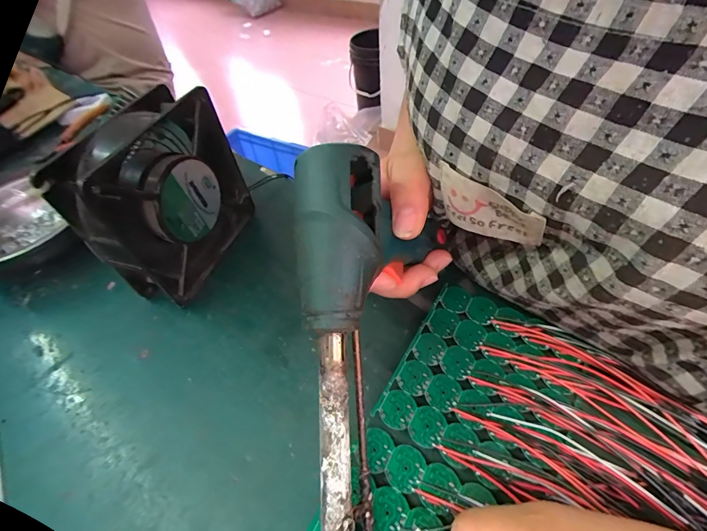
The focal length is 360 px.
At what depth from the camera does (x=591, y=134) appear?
12.9 cm

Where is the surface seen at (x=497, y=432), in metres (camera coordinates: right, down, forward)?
(0.076, 0.089, 0.189)

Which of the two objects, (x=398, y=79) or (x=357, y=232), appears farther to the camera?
(x=398, y=79)

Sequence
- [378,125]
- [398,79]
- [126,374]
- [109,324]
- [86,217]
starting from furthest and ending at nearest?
[378,125]
[398,79]
[109,324]
[126,374]
[86,217]

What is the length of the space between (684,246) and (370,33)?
6.972 ft

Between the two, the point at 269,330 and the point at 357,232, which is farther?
the point at 269,330

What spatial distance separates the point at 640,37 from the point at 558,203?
0.057m

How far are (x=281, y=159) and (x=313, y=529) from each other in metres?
1.040

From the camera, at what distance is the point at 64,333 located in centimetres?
27.2

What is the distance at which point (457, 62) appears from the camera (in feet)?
0.536

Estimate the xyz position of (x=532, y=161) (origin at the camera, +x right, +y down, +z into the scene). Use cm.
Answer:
(7.3, -4.3, 14.6)

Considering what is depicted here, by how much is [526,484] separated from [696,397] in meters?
0.088

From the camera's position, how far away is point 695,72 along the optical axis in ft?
0.350

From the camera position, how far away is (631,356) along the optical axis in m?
0.190

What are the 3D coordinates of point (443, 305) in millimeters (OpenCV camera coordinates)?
(62, 28, 247)

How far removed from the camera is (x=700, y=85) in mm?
106

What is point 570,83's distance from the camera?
132mm

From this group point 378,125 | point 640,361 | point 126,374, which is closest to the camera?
point 640,361

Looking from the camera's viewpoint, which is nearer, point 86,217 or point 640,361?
point 640,361

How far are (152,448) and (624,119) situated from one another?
0.909ft

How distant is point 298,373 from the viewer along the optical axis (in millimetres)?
231

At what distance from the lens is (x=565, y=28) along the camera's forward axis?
0.133 meters

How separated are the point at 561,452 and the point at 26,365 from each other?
0.348 metres
